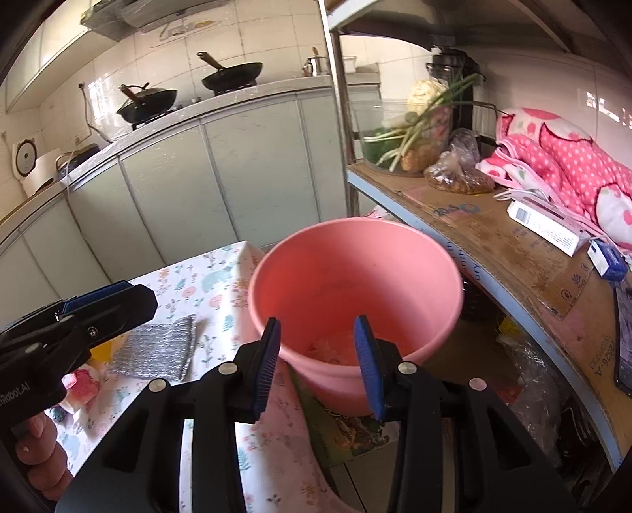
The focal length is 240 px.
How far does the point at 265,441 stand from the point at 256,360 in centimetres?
12.8

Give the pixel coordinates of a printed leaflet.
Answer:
[347,430]

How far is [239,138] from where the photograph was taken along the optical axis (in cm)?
84.3

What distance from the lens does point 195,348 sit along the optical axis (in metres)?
0.243

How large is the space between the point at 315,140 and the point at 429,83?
671mm

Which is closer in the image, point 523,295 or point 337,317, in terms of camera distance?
point 523,295

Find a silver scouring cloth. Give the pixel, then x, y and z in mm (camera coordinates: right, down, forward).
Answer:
(158, 343), at (-198, 104, 244)

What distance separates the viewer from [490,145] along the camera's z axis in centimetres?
46.1

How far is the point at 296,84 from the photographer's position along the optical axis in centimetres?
77.1

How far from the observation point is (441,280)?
25.2 cm

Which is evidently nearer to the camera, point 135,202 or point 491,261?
point 491,261

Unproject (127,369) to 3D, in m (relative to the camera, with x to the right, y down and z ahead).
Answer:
(-0.235, 0.136, 0.210)

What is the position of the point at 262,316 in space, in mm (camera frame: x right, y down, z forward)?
(-53, 55, 231)

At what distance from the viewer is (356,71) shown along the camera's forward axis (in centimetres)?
83.0

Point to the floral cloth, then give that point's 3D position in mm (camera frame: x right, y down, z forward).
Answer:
(221, 284), at (-132, 33, 317)

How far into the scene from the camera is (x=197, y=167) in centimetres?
85.0

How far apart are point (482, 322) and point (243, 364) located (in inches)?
25.55

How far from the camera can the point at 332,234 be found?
33.6 centimetres

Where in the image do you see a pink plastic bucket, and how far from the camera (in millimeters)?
(355,284), 382 millimeters

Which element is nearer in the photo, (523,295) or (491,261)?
(523,295)

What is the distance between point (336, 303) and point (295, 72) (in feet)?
4.782
